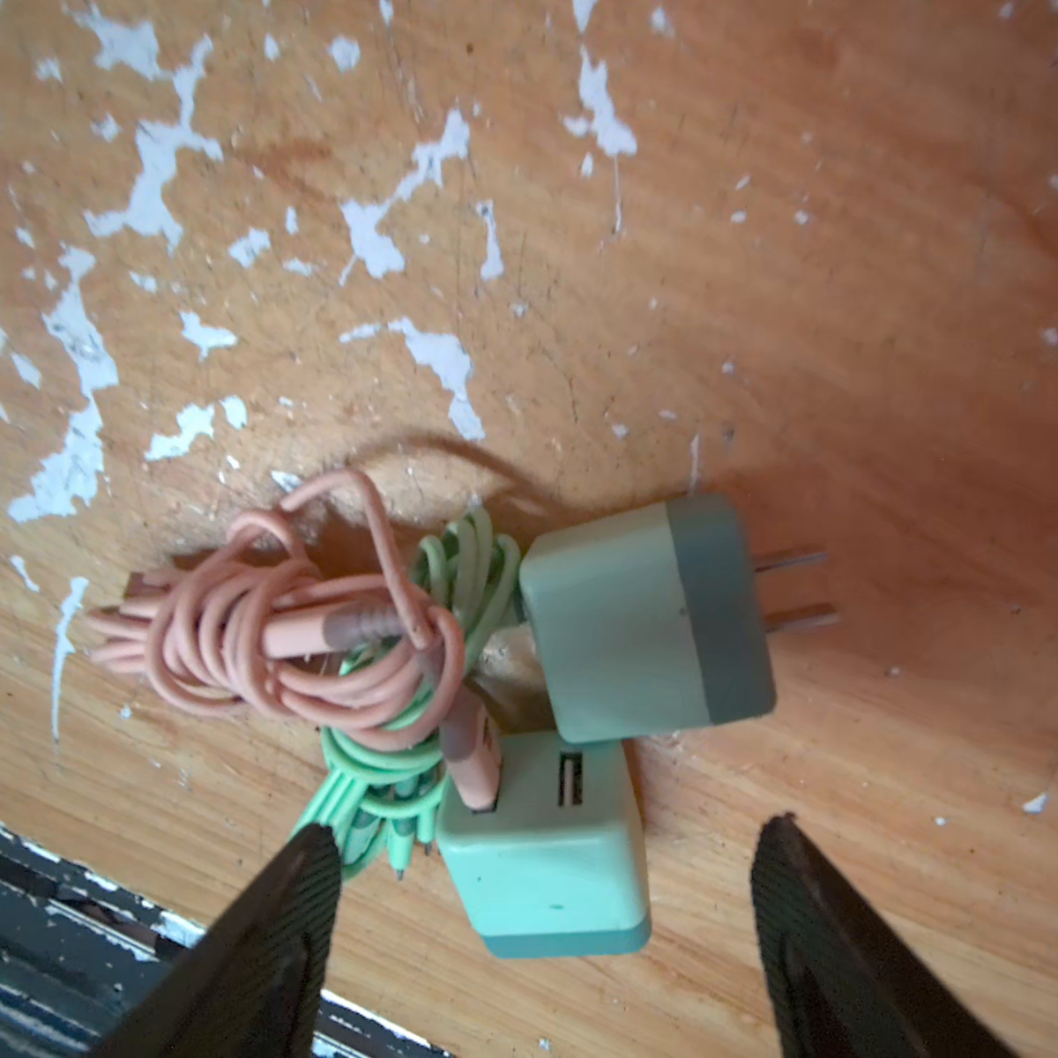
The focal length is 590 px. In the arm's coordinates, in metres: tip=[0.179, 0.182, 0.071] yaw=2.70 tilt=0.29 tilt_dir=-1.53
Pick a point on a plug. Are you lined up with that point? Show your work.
Plug: pixel (546, 861)
Where the gripper would land: (562, 730)
Gap right in the picture ≈ -0.002 m
Gap up in the picture ≈ -0.022 m
Picture right, in the arm's axes = (cos(yaw), sin(yaw)) = (cos(2.70), sin(2.70)) = (-0.904, 0.427)
Picture up, in the arm's axes = (-sin(yaw), cos(yaw)) = (-0.427, -0.904)
Move = gap right · picture right + gap up · picture up = -0.002 · (-0.904, 0.427) + (-0.022) · (-0.427, -0.904) = (0.011, 0.019) m
New position = tip + move = (0.179, 0.182) + (0.011, 0.019) = (0.190, 0.201) m
Distance to move = √(0.011² + 0.019²) = 0.022 m
Lined up (within 0.02 m)? 0.022 ≥ 0.02, so no
